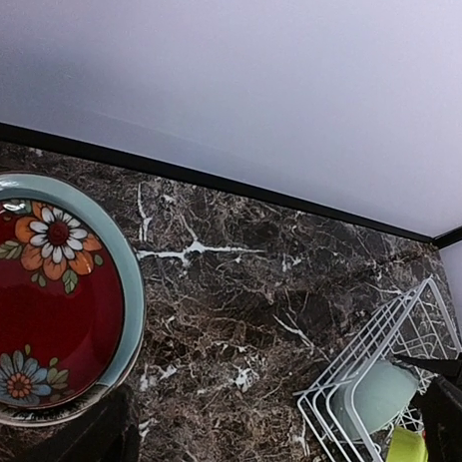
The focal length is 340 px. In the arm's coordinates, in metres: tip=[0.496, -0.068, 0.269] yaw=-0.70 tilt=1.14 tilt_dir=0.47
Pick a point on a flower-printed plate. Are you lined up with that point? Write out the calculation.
Flower-printed plate: at (48, 302)
Spot straight below the gripper: (101, 399)
Offset right in the picture ≈ -0.066 m
Offset up in the picture ≈ 0.063 m
Picture right, in the arm's axes = (cos(yaw), sin(yaw)) = (cos(-0.70), sin(-0.70)) = (0.765, -0.644)
Picture up, in the arm's axes = (-sin(yaw), cos(yaw)) = (0.644, 0.765)
Move = offset right × picture right + offset up × picture up = -0.066 × (0.765, -0.644) + 0.063 × (0.644, 0.765) = (-0.010, 0.091) m
New position = tip + move = (0.496, -0.068) + (-0.010, 0.091) = (0.486, 0.023) m
Length of the move = √((-0.010)² + 0.091²) = 0.092 m
Lined up (within 0.02 m)? 0.092 ≥ 0.02, so no
